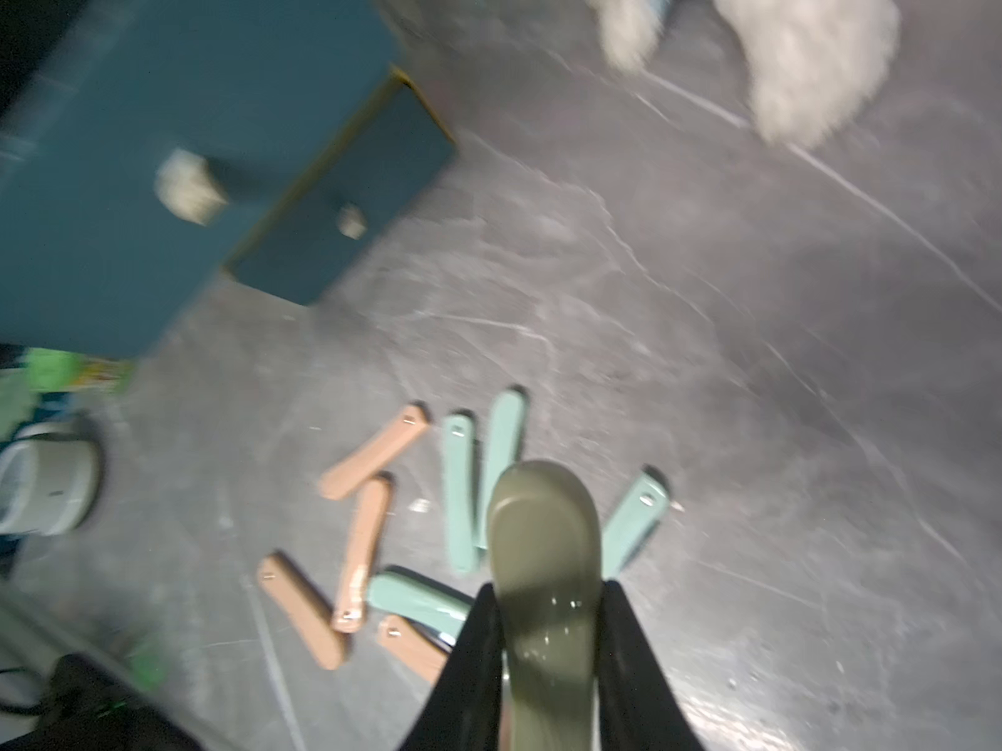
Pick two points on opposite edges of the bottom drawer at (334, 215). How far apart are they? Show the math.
Physical size ≈ 18.2 cm
Edges: (266, 291), (429, 111)
Size in pixels = √((429 − 266)² + (291 − 111)²) = 243 px
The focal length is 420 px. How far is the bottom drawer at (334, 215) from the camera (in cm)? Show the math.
Depth = focal length × physical size / size in pixels = 420 × 18.2 / 243 = 31.5 cm
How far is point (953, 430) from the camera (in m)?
0.210
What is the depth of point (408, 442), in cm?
30.4
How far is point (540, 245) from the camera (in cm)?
30.7
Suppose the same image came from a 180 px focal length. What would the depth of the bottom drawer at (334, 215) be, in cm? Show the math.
Depth = focal length × physical size / size in pixels = 180 × 18.2 / 243 = 13.5 cm
